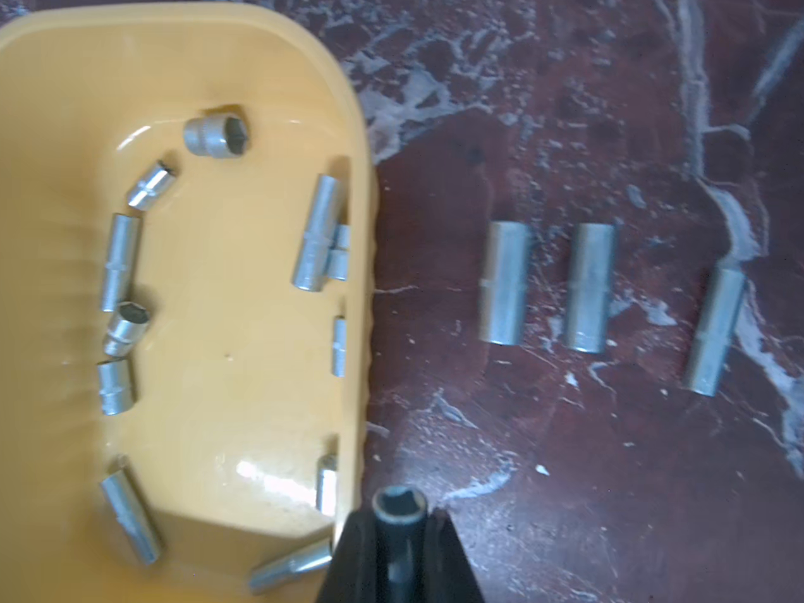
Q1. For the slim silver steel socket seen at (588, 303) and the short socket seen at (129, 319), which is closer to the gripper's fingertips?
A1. slim silver steel socket

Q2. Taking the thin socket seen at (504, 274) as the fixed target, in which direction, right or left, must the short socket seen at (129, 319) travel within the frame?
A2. right

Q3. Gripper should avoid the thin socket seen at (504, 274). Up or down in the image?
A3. down

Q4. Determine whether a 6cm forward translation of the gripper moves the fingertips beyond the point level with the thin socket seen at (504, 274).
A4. No.

